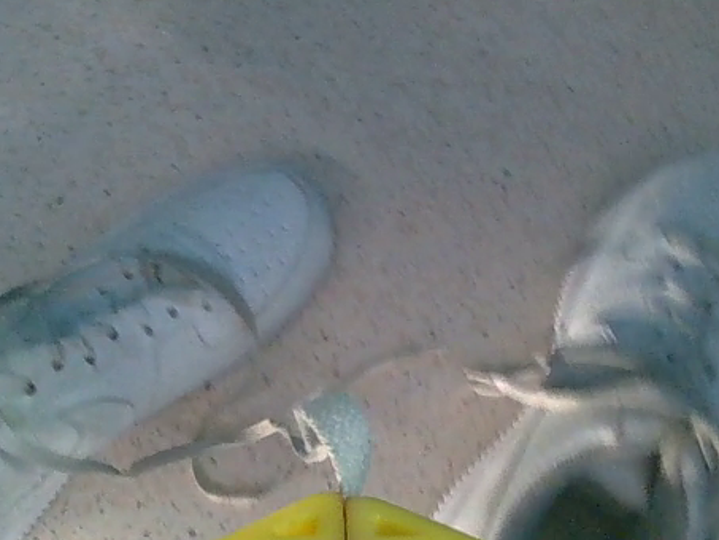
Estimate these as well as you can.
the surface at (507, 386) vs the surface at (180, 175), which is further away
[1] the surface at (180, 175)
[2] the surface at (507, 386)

[1] the surface at (180, 175)

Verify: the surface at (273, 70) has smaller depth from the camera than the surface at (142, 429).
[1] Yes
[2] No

[2] No

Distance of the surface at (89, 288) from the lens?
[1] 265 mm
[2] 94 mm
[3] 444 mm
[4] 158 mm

[1] 265 mm

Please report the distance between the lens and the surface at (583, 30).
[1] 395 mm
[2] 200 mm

[1] 395 mm

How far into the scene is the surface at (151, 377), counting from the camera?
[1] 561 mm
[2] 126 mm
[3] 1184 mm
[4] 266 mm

[4] 266 mm

